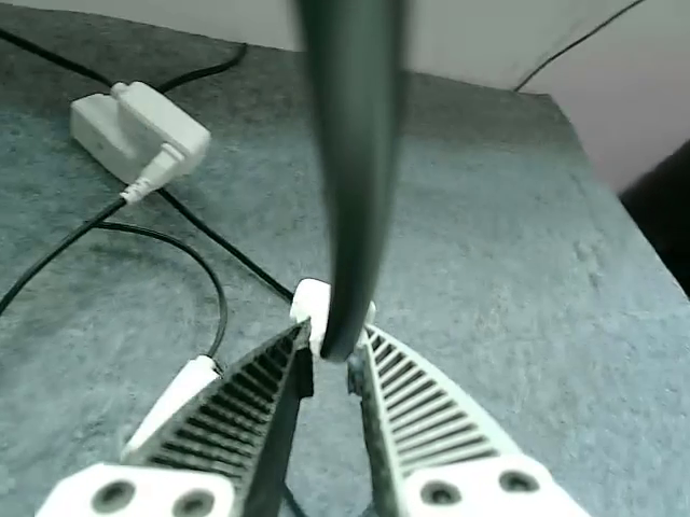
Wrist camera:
Point (601, 18) and point (197, 28): which one is nearer to the camera? -> point (197, 28)
What distance is point (426, 72) from the camera at? I need it in centimetres. Leave out the unit. -> 55.9
Distance of point (313, 186) from the lens? I need it in centimetres. Leave out the unit. -> 36.7
